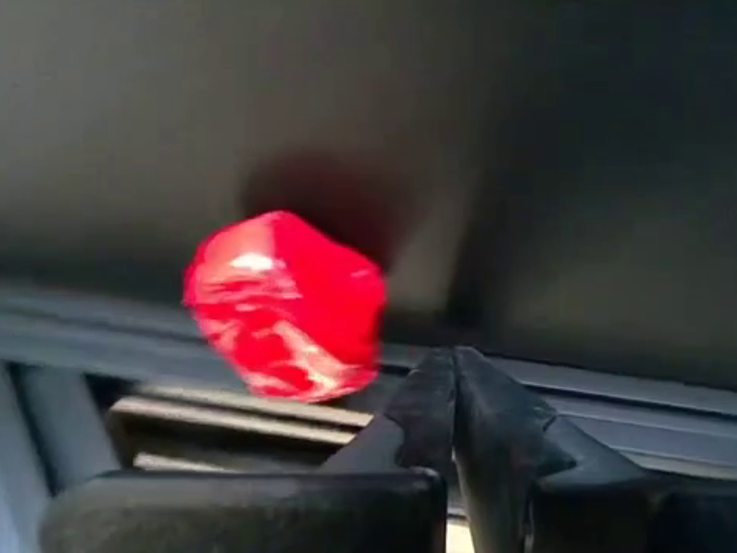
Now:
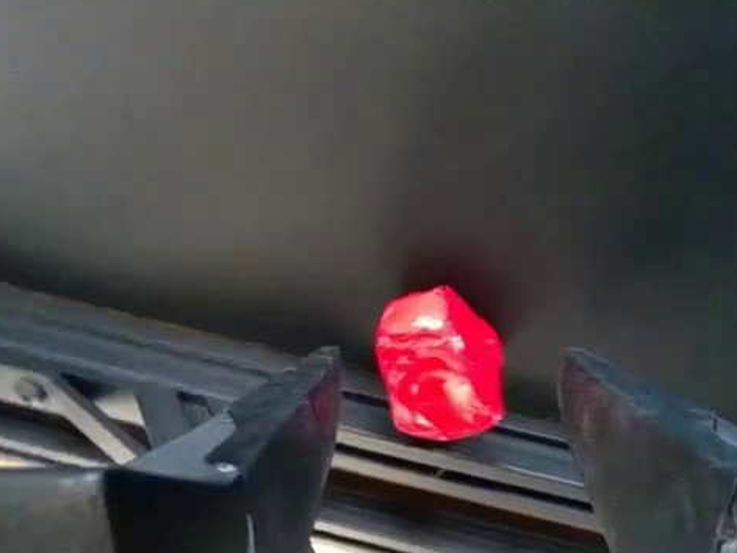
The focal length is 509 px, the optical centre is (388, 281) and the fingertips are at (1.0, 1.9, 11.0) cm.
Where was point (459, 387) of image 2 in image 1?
[305, 344]
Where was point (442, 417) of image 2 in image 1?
[299, 379]
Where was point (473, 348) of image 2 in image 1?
[321, 290]
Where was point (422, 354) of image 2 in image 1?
[248, 307]
